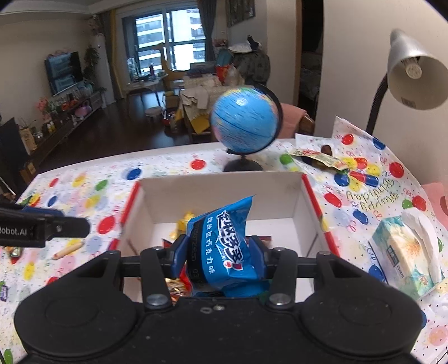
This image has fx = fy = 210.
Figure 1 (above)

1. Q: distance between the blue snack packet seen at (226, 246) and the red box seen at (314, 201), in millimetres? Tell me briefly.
Estimated: 203 millimeters.
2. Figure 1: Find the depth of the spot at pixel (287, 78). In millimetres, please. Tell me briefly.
Depth: 1800 millimeters.
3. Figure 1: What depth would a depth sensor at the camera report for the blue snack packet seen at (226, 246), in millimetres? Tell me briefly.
119 millimeters from the camera.
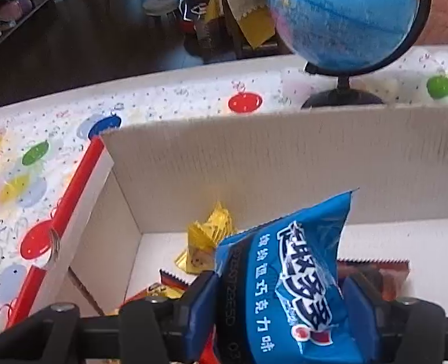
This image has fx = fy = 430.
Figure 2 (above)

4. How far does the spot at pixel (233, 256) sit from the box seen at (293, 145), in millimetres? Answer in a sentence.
It's about 171 millimeters.
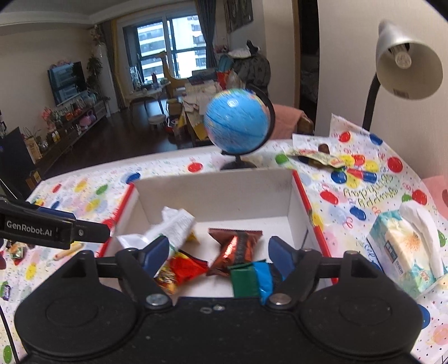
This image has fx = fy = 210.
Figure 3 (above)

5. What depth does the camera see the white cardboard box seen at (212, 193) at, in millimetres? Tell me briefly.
Around 353 millimeters.
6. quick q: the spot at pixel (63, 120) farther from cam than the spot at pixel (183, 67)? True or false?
false
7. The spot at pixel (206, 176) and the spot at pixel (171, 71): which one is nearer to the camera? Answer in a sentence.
Pretty sure it's the spot at pixel (206, 176).
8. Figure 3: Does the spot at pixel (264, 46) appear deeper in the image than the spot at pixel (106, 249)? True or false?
true
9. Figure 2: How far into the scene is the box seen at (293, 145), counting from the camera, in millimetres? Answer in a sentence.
That's 294 millimeters.
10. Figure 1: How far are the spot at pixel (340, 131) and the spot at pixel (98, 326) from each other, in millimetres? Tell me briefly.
Looks like 674 millimeters.
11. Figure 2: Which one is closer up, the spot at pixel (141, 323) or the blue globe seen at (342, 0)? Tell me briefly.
the spot at pixel (141, 323)
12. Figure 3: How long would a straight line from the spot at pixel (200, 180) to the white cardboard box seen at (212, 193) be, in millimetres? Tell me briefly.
Around 33 millimeters, point to point.
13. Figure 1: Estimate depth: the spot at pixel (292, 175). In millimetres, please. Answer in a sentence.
It's 324 millimeters away.
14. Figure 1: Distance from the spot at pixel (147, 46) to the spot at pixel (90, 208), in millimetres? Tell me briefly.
approx 4813 millimeters
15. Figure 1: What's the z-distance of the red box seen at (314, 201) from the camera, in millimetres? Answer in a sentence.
It's 275 millimeters away.
